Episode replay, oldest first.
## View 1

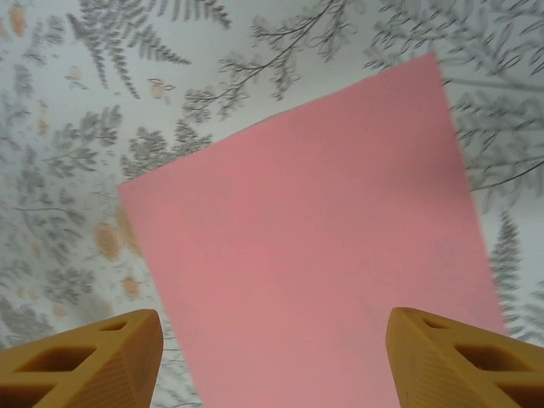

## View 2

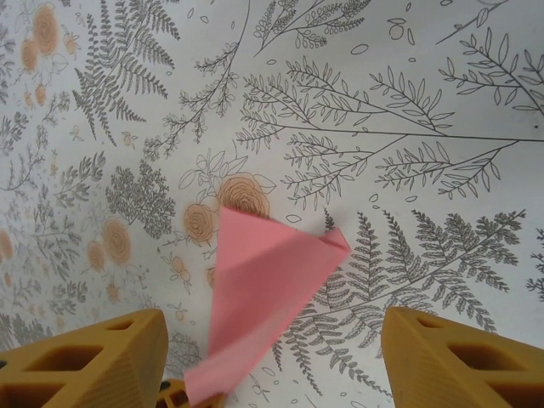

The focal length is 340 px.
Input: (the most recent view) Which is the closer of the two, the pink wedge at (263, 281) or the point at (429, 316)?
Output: The point at (429, 316).
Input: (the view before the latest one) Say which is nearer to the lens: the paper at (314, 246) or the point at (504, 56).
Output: The point at (504, 56).
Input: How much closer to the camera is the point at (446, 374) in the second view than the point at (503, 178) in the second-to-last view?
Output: 2in.
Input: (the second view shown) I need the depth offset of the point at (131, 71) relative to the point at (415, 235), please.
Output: 3in.
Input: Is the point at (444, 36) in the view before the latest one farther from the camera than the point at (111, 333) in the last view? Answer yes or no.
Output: Yes.
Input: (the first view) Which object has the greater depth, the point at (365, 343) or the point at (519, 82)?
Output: The point at (365, 343).
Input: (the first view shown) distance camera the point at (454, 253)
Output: 5in.
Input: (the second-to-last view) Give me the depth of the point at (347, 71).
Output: 5in.
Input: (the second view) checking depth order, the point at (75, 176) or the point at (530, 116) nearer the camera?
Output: The point at (530, 116).
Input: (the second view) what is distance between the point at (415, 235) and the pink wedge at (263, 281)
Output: 4in.
